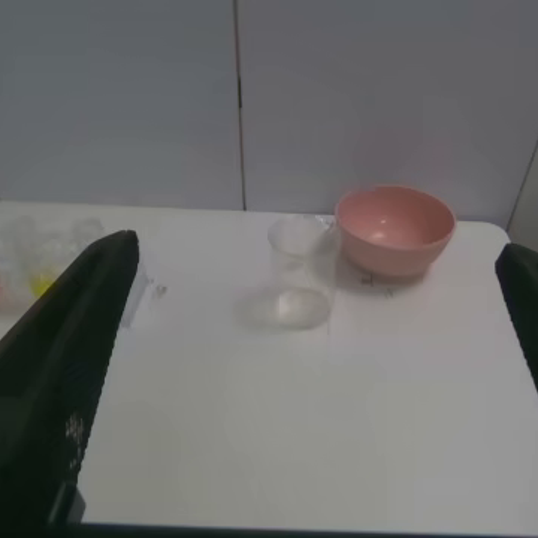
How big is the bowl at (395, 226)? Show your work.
Real size: about 13.8 cm
Edges: (339, 233), (453, 233)
Apparent size = 453 - 339 = 114 px
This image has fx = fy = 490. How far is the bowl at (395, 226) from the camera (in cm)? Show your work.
Distance from the camera = focal length * real size / apparent size = 490 * 13.8 / 114 = 59.3 cm
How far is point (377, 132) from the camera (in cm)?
64.7
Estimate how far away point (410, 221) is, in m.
0.64
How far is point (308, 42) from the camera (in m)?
0.58
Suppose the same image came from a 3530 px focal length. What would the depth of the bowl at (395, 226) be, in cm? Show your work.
Distance from the camera = focal length * real size / apparent size = 3530 * 13.8 / 114 = 427.3 cm
